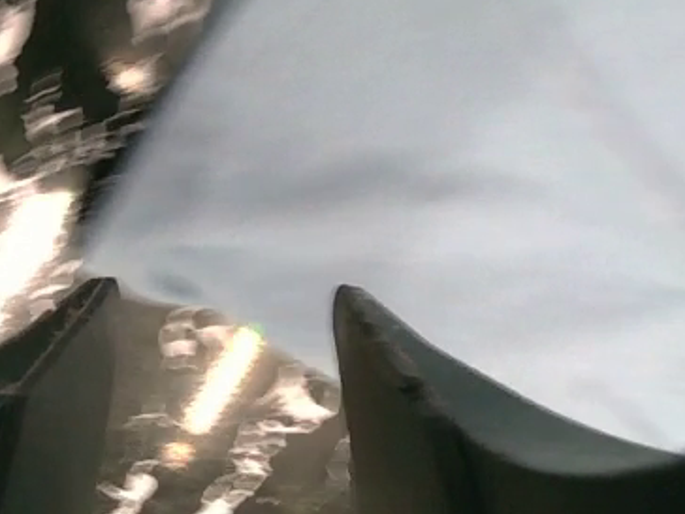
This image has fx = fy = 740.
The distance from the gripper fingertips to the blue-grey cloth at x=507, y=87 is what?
Roughly 14.6 cm.
